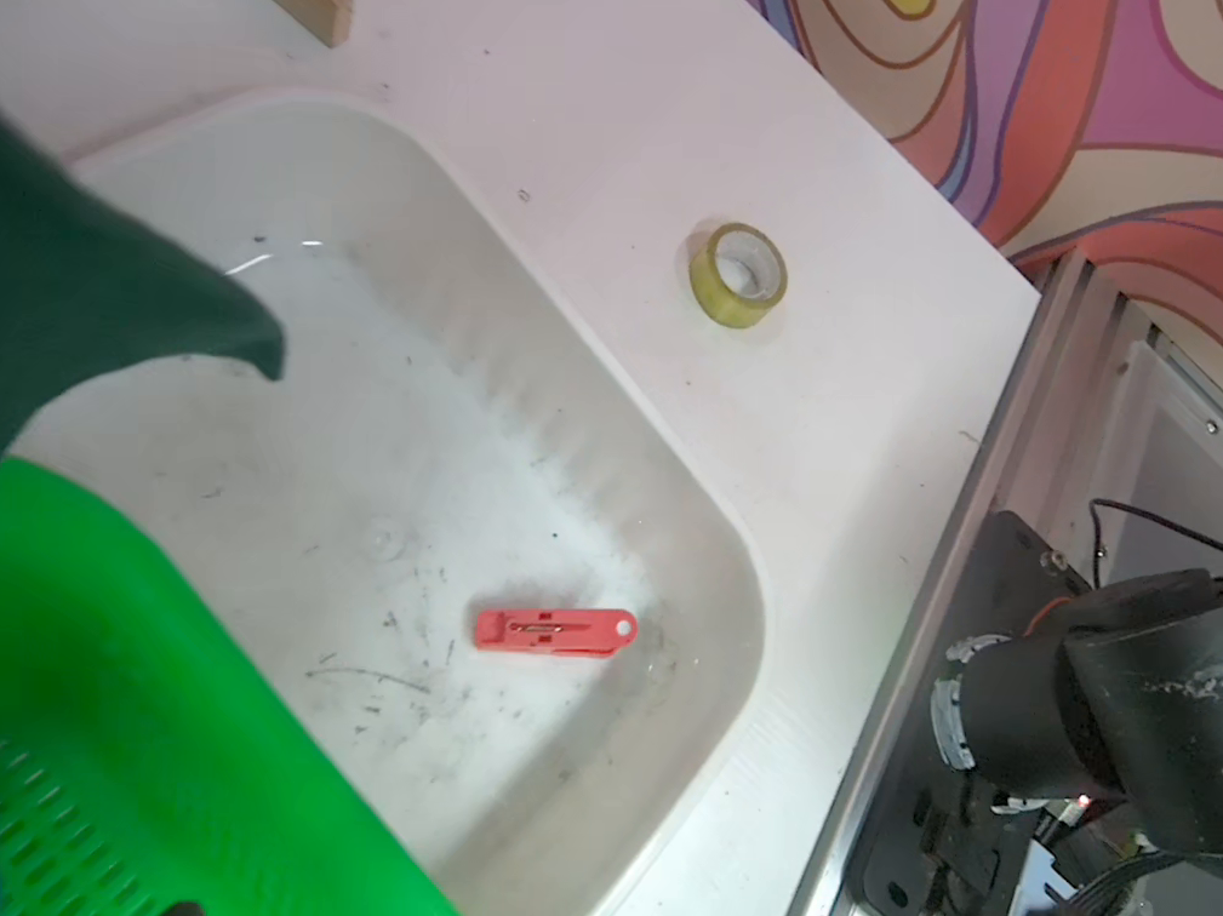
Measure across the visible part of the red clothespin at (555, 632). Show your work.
True size ≈ 5.8 cm
Edge pixels: (474, 630), (638, 635)
Apparent size = √((638 - 474)² + (635 - 630)²) = 164 px
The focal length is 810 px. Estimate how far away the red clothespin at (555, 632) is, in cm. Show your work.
Depth = focal length · true size / apparent size = 810 · 5.8 / 164 = 28.6 cm
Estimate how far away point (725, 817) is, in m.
0.312
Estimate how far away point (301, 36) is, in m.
0.345
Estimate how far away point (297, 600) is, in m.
0.274
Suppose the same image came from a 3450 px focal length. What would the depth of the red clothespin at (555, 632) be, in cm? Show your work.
Depth = focal length · true size / apparent size = 3450 · 5.8 / 164 = 122.0 cm
